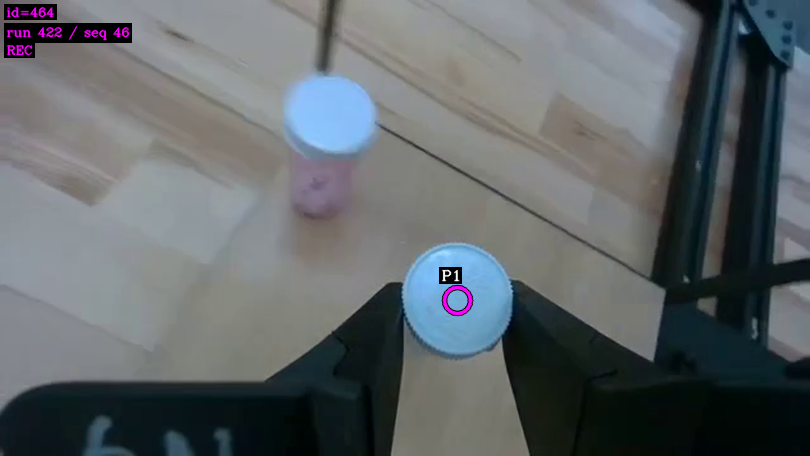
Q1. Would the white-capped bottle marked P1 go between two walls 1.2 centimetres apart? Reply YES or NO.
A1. NO.

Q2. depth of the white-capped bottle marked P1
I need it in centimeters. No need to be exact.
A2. 9 centimetres.

